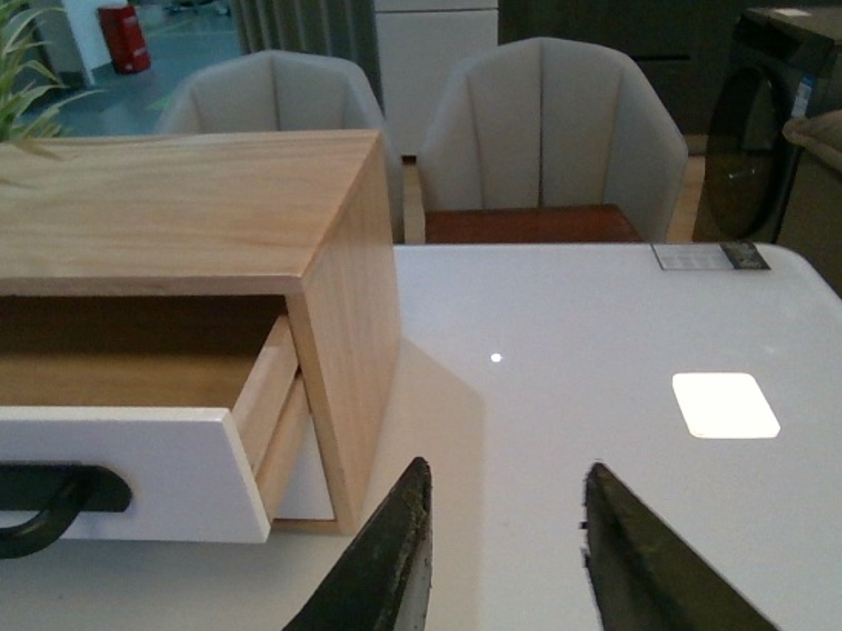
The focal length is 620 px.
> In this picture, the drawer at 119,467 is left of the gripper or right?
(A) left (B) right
(A)
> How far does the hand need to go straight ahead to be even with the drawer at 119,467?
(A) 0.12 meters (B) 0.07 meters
(A)
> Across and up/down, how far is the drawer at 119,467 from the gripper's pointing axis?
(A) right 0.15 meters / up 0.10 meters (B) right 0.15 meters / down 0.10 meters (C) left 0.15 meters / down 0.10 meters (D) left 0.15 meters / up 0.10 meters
(C)
